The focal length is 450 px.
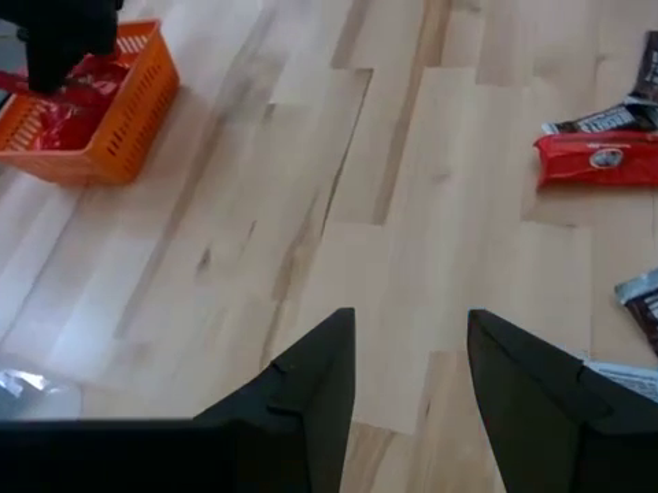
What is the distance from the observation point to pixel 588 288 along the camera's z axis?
245 mm

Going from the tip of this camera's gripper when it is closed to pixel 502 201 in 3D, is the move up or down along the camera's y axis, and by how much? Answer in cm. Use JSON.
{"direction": "up", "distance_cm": 5.0}

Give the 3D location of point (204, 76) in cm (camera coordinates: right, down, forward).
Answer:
(-11.9, -16.6, 44.5)

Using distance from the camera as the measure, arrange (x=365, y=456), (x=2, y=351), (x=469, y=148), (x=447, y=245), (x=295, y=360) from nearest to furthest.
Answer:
(x=295, y=360), (x=365, y=456), (x=447, y=245), (x=469, y=148), (x=2, y=351)

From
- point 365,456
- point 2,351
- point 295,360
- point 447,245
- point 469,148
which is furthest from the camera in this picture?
point 2,351

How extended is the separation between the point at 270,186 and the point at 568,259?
0.719 feet

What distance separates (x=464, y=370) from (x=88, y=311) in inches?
10.68

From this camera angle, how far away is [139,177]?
399 mm

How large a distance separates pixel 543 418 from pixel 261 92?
1.292 feet

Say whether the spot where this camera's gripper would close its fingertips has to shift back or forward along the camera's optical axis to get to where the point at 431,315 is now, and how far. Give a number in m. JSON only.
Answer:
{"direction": "forward", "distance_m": 0.158}

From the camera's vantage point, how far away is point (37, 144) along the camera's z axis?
41.2 centimetres

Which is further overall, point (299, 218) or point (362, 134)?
point (362, 134)

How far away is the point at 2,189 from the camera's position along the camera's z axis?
1.453 ft

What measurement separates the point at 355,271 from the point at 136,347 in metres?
0.159

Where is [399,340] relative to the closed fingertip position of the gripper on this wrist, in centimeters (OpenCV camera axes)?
(2.2, 3.6, 15.7)

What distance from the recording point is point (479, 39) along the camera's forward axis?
36.8cm

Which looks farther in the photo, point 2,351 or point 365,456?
point 2,351

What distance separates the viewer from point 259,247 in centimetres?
32.7

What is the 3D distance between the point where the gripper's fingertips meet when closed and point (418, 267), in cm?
17.9

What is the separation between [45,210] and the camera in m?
0.411

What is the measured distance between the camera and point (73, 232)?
388 millimetres

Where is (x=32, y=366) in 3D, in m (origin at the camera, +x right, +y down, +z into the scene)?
(-0.209, 0.085, 0.332)

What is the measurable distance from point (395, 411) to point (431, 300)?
6.9 centimetres

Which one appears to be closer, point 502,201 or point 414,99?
point 502,201

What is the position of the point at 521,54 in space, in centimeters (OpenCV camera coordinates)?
(15.6, -15.7, 34.7)

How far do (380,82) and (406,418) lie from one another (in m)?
0.269

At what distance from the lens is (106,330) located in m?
0.329
